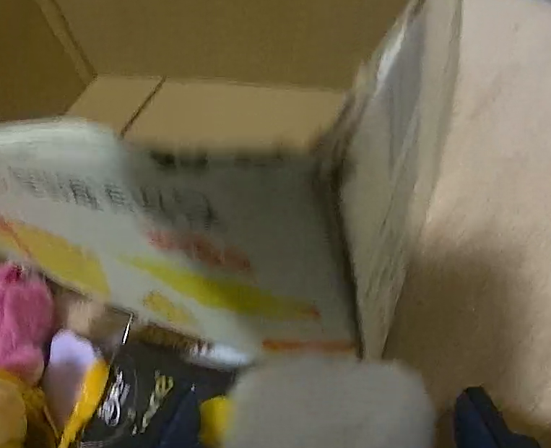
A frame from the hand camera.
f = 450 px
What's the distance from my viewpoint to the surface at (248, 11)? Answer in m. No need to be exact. The depth is 0.20 meters.
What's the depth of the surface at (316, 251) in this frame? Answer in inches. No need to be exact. The depth is 3 inches.
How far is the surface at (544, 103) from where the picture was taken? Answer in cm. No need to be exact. Somewhere near 20 centimeters.
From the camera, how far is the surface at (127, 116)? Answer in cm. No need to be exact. Roughly 26 centimeters.
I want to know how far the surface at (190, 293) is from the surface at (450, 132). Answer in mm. ~148 millimeters
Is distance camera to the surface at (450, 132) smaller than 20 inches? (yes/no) yes
